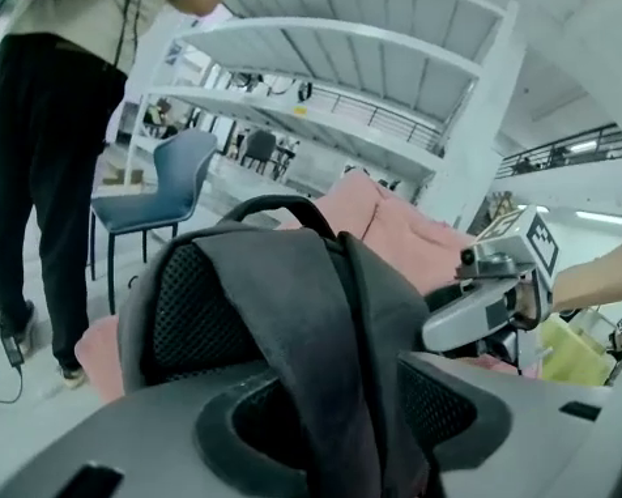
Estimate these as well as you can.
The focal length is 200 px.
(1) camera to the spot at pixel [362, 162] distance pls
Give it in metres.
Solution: Roughly 1.191 metres from the viewpoint.
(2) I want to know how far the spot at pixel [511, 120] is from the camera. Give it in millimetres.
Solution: Estimated at 3129 millimetres.
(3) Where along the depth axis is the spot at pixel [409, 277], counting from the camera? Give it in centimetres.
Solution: Looks like 45.6 centimetres.
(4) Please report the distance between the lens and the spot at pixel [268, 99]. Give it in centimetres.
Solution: Looks like 72.2 centimetres.
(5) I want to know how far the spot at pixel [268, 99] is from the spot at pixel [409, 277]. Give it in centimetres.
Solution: About 85.8 centimetres apart.
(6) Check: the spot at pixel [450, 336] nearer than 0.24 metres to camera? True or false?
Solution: true
